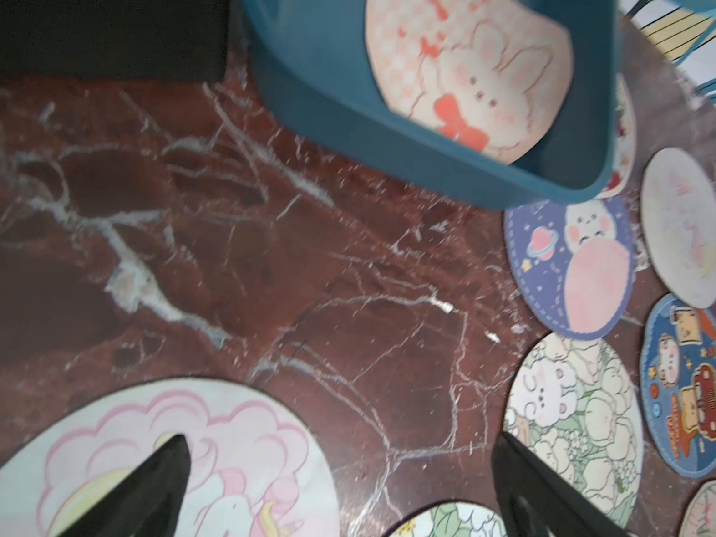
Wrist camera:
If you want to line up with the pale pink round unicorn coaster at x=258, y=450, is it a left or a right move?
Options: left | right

left

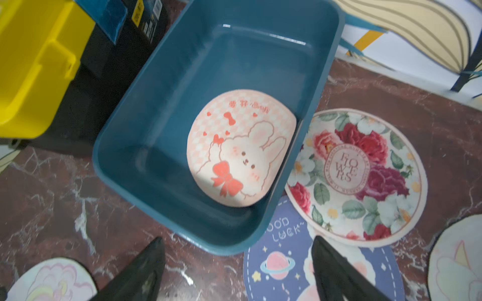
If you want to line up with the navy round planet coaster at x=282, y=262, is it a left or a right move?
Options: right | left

right

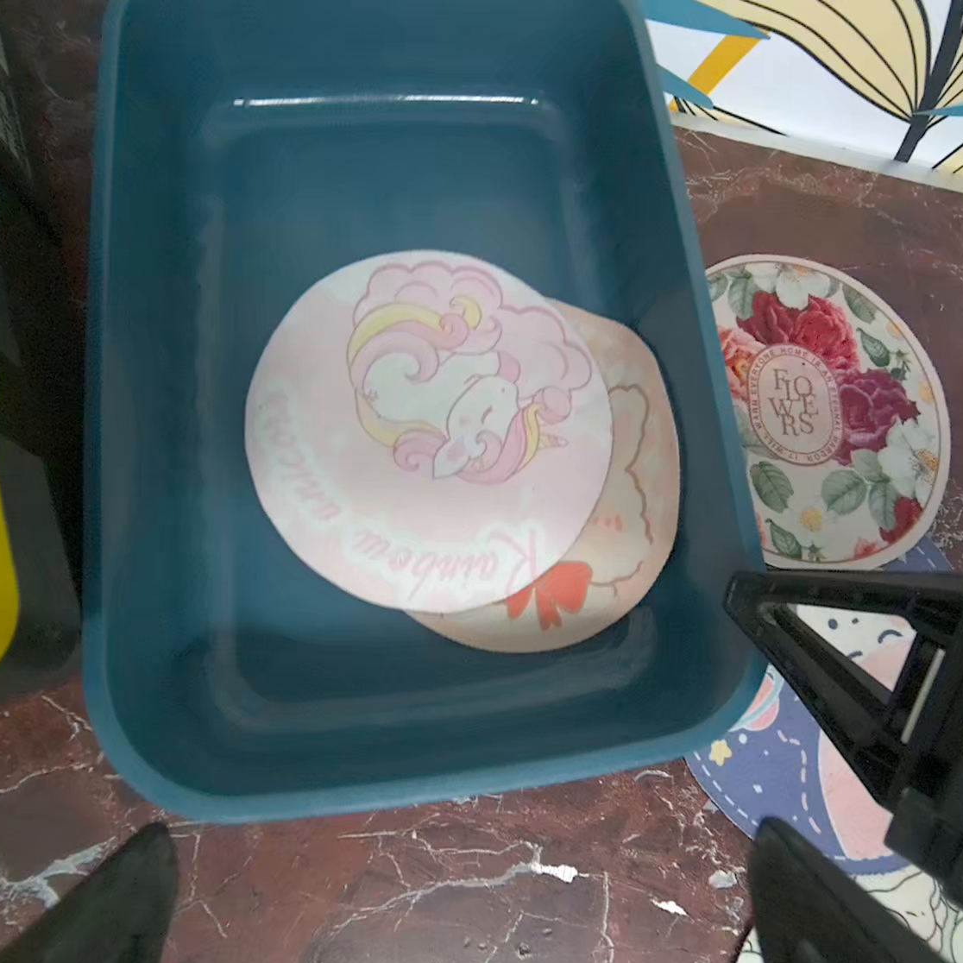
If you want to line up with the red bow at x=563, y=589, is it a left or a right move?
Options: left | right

right

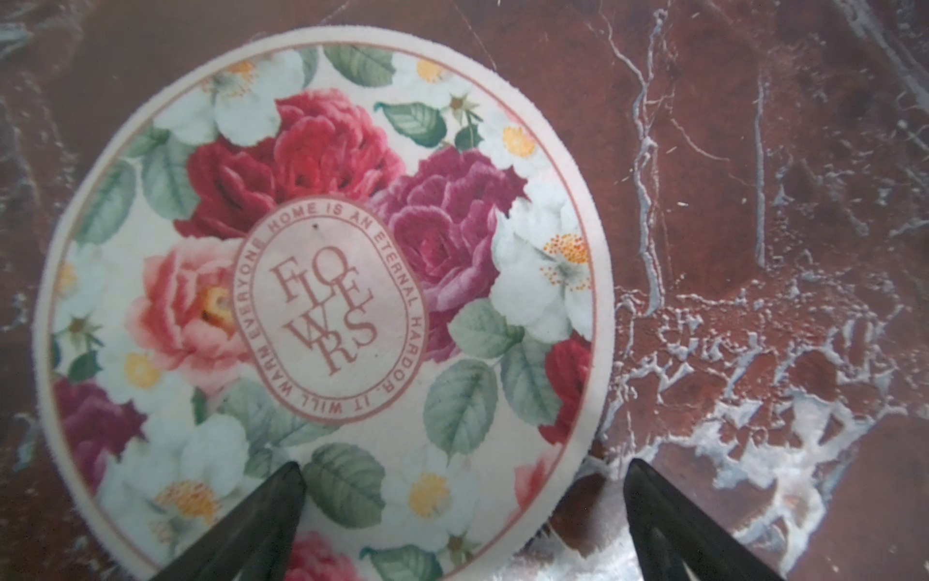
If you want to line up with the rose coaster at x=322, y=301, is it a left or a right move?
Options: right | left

left

